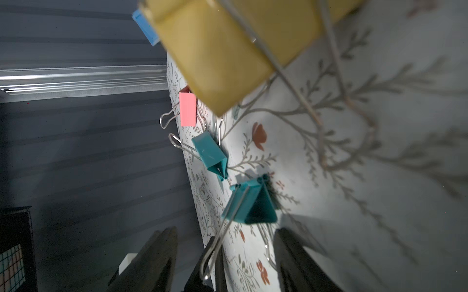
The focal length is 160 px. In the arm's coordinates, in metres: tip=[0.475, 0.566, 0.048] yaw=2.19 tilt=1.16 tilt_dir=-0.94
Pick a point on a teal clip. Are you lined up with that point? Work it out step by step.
Teal clip: at (256, 205)
Where the gripper would land if it went straight down: (267, 220)
Gap right in the picture ≈ -0.001 m
Gap up in the picture ≈ 0.016 m
Picture right, in the arm's axes = (cos(yaw), sin(yaw)) = (cos(2.19), sin(2.19)) = (-0.580, 0.814)
Picture up, in the arm's axes = (-sin(yaw), cos(yaw)) = (-0.814, -0.580)
Move = gap right * picture right + gap up * picture up = -0.001 * (-0.580, 0.814) + 0.016 * (-0.814, -0.580) = (-0.012, -0.010) m
Target = tip + move = (0.475, 0.566) + (-0.012, -0.010) = (0.463, 0.556) m
Distance to move = sqrt((-0.012)^2 + (-0.010)^2) = 0.016 m
Lined up (within 0.02 m)? 0.016 < 0.02, so yes
